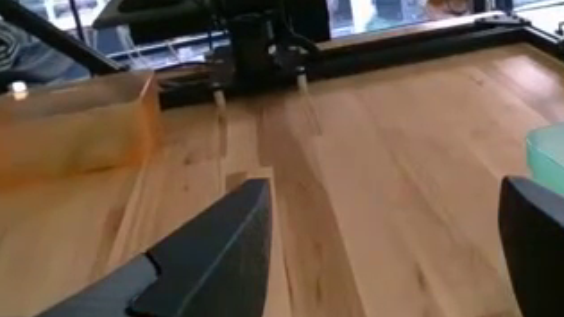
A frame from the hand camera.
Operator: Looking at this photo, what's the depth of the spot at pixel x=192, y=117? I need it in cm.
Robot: 71.4 cm or so.
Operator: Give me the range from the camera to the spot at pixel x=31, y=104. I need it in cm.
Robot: Close to 70.7 cm.
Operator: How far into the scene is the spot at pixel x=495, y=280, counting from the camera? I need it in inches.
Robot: Its depth is about 14.1 in.
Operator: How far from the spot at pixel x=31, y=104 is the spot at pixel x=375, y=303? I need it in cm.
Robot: My estimate is 51.5 cm.
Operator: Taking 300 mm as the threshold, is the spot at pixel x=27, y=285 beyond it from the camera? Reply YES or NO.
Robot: YES
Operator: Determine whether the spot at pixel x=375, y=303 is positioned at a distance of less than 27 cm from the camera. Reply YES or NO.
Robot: NO
